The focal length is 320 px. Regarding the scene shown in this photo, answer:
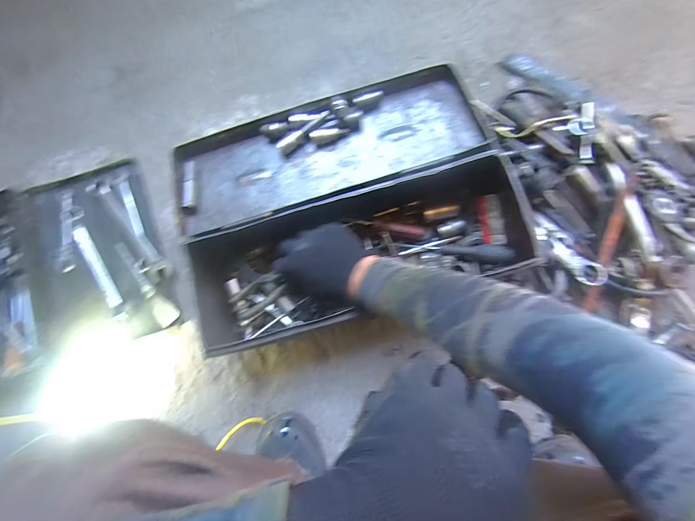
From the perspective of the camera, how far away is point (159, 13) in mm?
651

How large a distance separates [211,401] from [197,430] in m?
0.053

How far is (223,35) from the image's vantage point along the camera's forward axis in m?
0.639

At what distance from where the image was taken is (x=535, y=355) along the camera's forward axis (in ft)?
0.694

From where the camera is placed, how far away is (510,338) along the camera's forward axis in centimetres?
23.2

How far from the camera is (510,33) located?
0.585 m

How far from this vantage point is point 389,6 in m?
0.614

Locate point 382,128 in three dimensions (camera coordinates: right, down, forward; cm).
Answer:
(5.2, -19.6, 47.7)

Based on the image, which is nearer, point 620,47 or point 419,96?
point 419,96

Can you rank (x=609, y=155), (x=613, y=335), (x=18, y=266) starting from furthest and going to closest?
(x=18, y=266), (x=609, y=155), (x=613, y=335)

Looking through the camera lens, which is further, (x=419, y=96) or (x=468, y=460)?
(x=419, y=96)

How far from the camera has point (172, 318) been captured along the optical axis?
0.558m

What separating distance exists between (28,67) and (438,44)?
32.24 inches

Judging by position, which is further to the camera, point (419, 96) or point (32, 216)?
point (32, 216)

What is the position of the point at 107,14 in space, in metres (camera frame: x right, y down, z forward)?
(-0.490, -0.503, 0.654)

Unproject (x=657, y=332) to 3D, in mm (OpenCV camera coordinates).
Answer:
(482, 112, 500)

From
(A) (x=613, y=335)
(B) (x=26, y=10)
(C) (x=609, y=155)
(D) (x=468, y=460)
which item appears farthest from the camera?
(B) (x=26, y=10)

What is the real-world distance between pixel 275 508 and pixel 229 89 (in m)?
0.695

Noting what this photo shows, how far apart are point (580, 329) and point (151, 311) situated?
2.009ft

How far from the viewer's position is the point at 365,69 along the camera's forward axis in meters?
0.605

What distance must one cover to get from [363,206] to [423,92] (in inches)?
7.72

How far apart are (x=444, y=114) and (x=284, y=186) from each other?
0.258m

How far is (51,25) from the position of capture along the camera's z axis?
0.653 m
